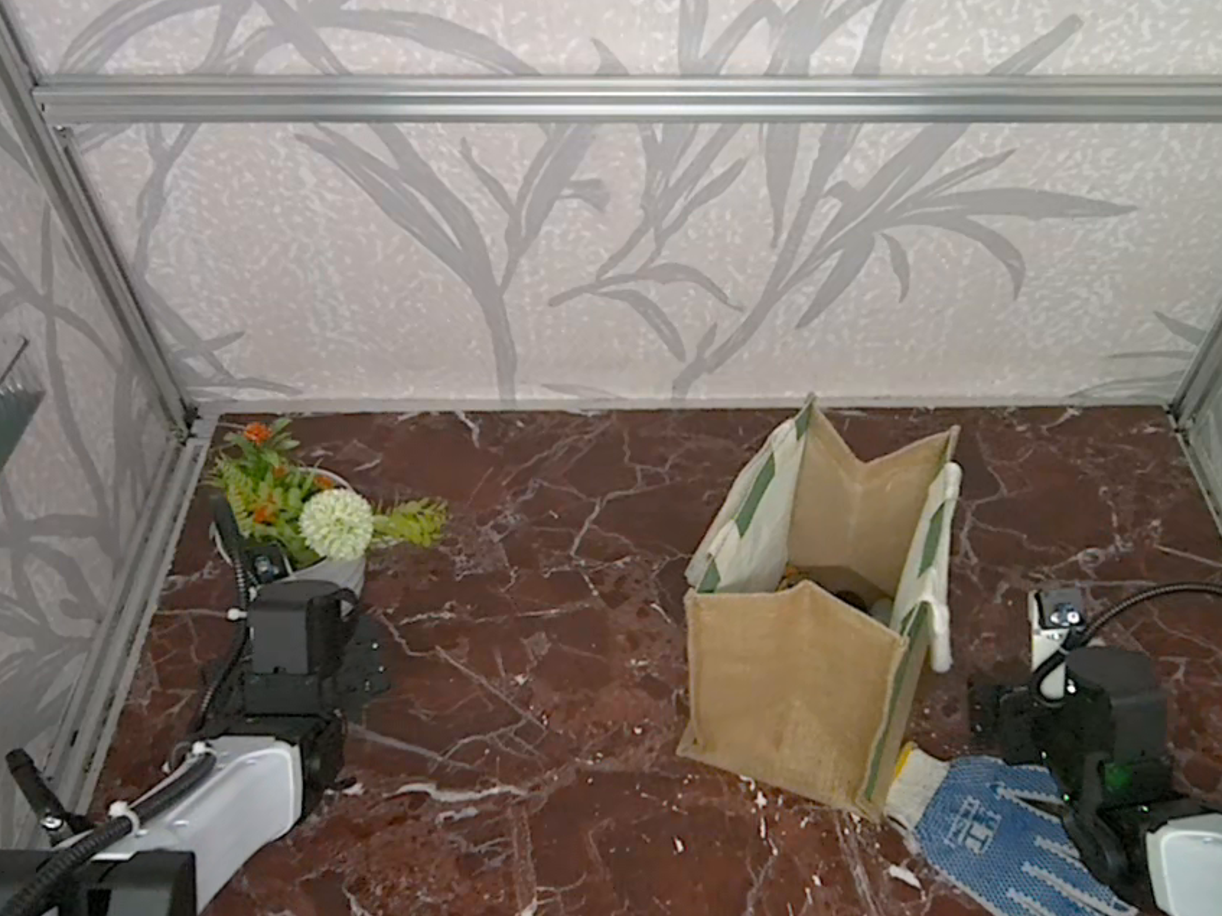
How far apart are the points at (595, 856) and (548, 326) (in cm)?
58.0
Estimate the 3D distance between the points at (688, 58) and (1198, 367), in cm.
69.5
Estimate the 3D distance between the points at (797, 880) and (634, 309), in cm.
61.6
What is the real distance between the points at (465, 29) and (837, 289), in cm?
47.3
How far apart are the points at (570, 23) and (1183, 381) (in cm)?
81.1
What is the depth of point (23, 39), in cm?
91.8
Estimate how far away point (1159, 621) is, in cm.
105.1
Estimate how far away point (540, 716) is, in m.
0.98
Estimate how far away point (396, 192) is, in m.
1.06
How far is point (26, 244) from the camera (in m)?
0.99
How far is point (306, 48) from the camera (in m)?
0.95
